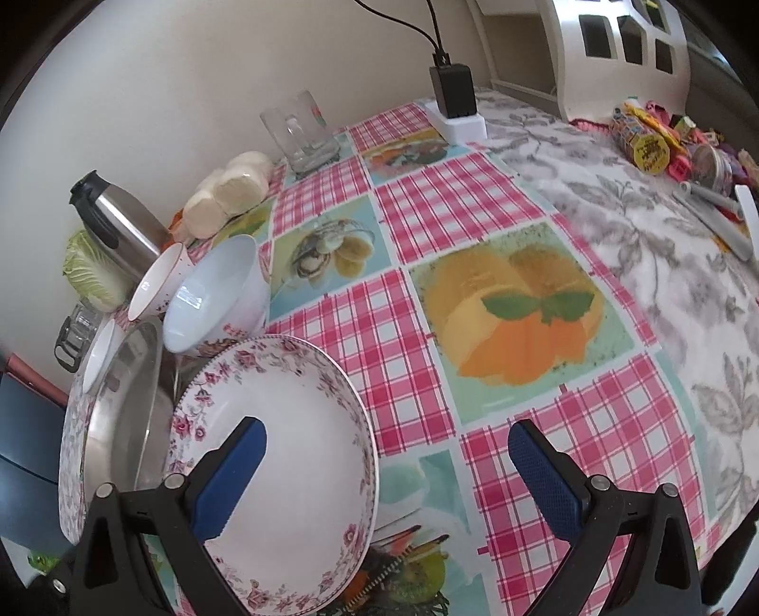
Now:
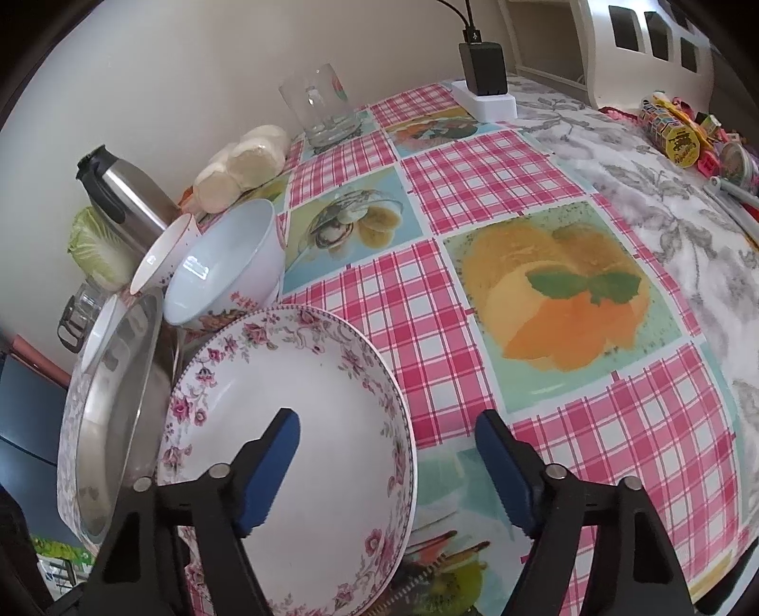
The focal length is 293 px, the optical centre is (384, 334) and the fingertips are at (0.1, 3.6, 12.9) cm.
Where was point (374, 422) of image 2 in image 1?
[348, 434]
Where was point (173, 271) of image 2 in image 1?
[168, 299]
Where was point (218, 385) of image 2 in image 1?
[215, 404]
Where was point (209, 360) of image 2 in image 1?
[206, 383]
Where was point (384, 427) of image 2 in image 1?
[355, 438]
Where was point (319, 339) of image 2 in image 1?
[301, 364]
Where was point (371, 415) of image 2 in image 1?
[345, 427]
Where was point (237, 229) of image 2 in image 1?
[225, 262]
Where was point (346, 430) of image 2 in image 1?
[324, 440]
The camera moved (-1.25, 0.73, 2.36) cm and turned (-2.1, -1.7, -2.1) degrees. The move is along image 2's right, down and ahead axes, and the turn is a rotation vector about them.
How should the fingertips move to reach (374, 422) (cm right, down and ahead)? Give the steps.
In image 1: (348, 434)
Lens distortion: too large to triangulate
Estimated depth ≈ 12.7 cm
Right of the camera ≈ -0.4 cm
Down from the camera ≈ 4.0 cm
Offset = (right, down, depth) - fingertips = (-0.4, 4.0, 12.7) - (0.1, 3.6, 12.9) = (-0.5, 0.4, -0.2) cm
Between the fingers? yes
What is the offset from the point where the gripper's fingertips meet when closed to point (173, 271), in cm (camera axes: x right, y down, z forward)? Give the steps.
In image 1: (168, 299)
Lens distortion: too large to triangulate
Estimated depth ≈ 22.4 cm
Right of the camera ≈ -20.4 cm
Down from the camera ≈ -6.1 cm
Offset = (right, down, depth) - fingertips = (-20.4, -6.1, 22.4) - (0.1, 3.6, 12.9) = (-20.5, -9.7, 9.5) cm
Between the fingers? no
